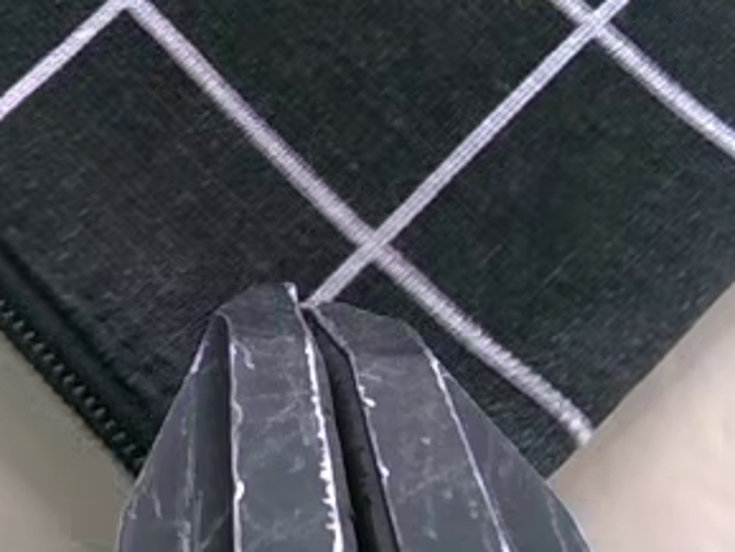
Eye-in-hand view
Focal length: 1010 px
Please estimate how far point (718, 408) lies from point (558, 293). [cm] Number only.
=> 3.2
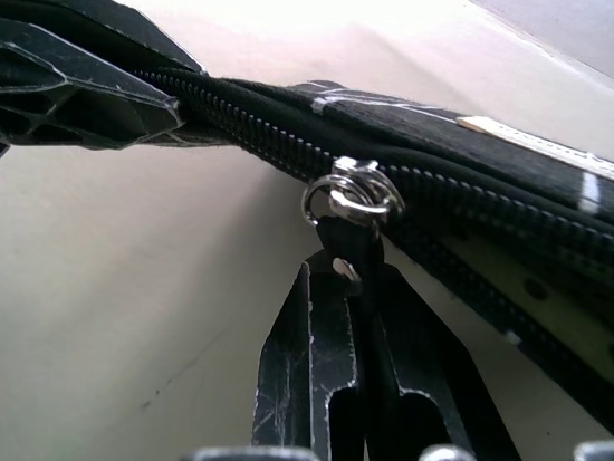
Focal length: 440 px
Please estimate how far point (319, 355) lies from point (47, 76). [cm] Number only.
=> 7.5
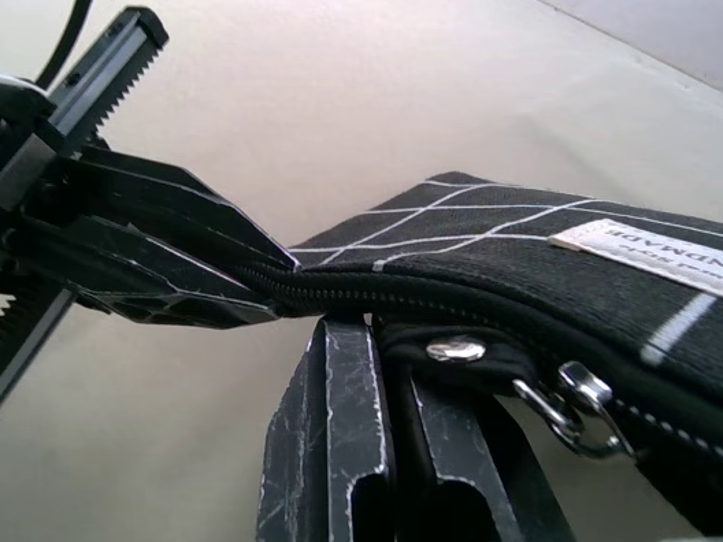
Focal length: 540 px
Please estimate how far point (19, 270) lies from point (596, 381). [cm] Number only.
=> 13.2
